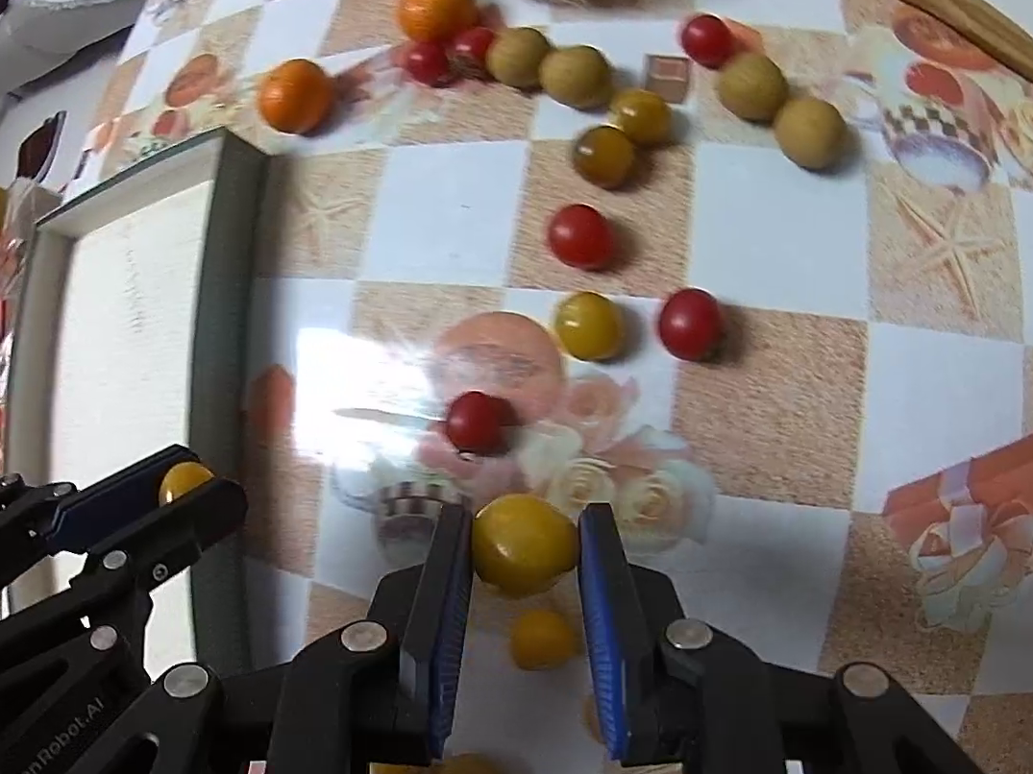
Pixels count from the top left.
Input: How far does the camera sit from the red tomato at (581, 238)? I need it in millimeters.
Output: 194 mm from the camera.
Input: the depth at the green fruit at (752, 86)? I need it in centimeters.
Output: About 18.0 cm.
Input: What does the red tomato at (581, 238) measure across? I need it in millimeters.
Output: About 22 mm.
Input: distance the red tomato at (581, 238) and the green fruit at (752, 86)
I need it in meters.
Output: Best guess: 0.085 m.
